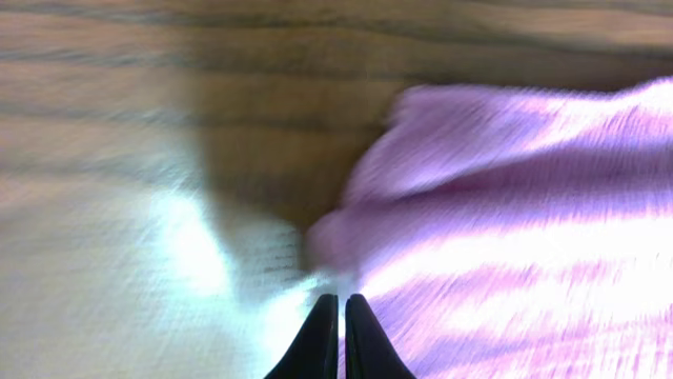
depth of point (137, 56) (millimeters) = 83
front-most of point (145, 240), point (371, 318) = point (371, 318)
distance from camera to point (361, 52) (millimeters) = 90
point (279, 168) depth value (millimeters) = 98
